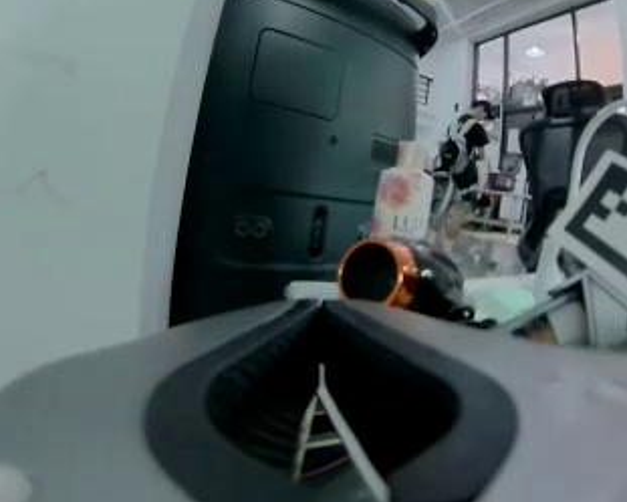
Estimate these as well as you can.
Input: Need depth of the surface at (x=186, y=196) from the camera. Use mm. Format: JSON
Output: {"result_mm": 405}
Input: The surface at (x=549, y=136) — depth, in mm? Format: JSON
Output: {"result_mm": 994}
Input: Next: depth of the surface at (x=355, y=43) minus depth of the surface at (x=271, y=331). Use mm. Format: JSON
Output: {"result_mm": 344}
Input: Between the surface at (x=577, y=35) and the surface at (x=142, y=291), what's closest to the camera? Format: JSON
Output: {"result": "surface at (x=142, y=291)"}
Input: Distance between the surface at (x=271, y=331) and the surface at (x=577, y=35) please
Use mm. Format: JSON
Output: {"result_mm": 6722}
